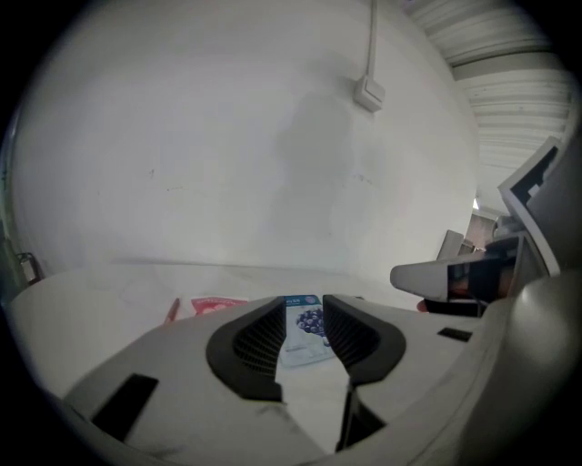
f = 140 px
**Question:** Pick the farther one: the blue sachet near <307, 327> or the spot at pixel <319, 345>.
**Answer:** blue sachet near <307, 327>

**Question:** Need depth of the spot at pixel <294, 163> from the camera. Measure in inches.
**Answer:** 12.7

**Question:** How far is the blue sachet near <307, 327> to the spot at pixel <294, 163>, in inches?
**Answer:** 14.2

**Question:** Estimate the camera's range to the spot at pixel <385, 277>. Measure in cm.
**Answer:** 53.4

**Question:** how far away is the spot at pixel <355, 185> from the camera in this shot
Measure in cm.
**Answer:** 38.3

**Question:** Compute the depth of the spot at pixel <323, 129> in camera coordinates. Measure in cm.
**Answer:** 31.3

